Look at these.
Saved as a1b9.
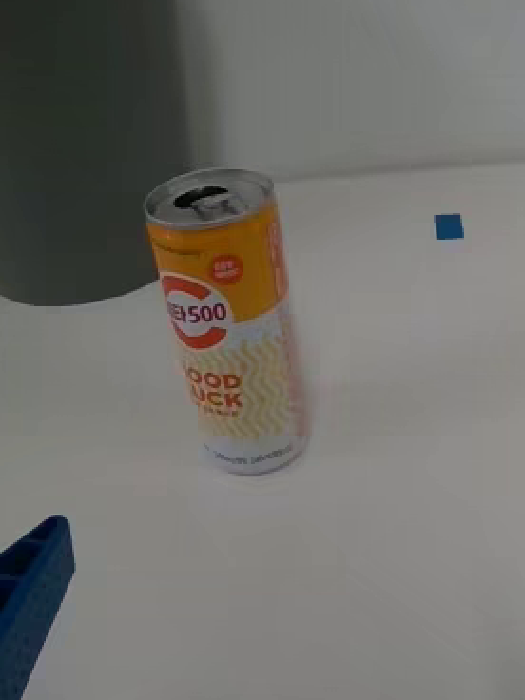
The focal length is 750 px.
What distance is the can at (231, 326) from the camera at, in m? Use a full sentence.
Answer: From the viewpoint of this photo, the can at (231, 326) is 0.299 metres away.
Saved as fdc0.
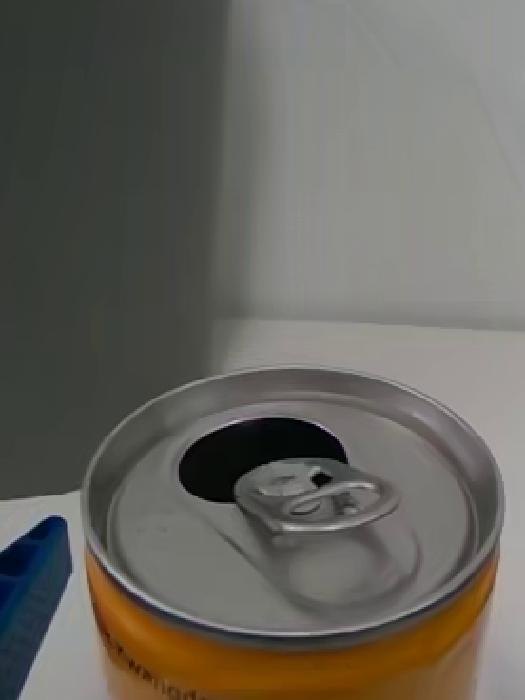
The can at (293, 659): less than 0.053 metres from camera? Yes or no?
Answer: no
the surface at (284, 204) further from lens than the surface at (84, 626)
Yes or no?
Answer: yes
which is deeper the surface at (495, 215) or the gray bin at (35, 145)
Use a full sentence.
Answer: Out of the surface at (495, 215) and the gray bin at (35, 145), the one further from the camera is the surface at (495, 215).
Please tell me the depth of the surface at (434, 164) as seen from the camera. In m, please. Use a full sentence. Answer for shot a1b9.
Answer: From the lens, the surface at (434, 164) is about 0.611 metres away.
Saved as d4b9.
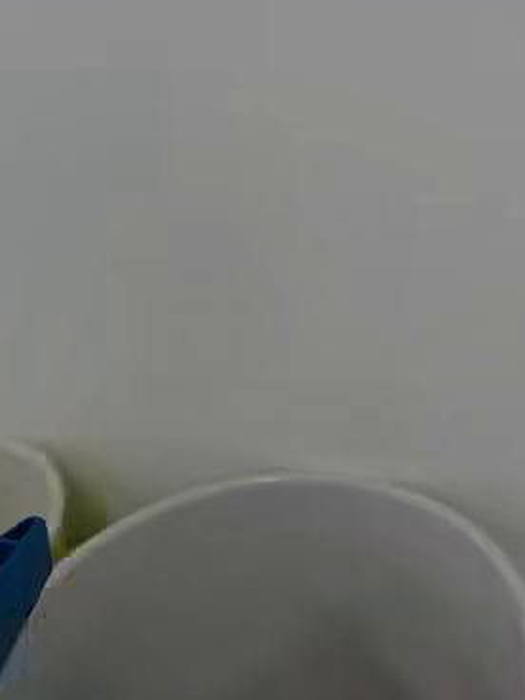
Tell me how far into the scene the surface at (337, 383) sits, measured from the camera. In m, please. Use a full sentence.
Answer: The distance from the camera to the surface at (337, 383) is 0.335 metres.
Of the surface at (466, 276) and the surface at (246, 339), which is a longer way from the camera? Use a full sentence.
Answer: When the surface at (466, 276) and the surface at (246, 339) are compared by camera distance, the farther is the surface at (246, 339).
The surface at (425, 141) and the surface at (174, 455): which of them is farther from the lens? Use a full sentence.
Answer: Given the surface at (425, 141) and the surface at (174, 455), the farther one from the lens is the surface at (174, 455).
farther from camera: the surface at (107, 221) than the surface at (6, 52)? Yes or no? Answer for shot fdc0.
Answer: yes
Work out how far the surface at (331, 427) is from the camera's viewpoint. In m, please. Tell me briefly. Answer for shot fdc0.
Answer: The surface at (331, 427) is at a depth of 0.105 metres.
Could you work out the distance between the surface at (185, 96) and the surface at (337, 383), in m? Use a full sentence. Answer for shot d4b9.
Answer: The distance of the surface at (185, 96) from the surface at (337, 383) is about 0.139 metres.
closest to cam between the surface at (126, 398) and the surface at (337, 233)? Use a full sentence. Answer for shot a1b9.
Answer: Looking at the surface at (126, 398) and the surface at (337, 233), what sits nearer the lens is the surface at (126, 398).
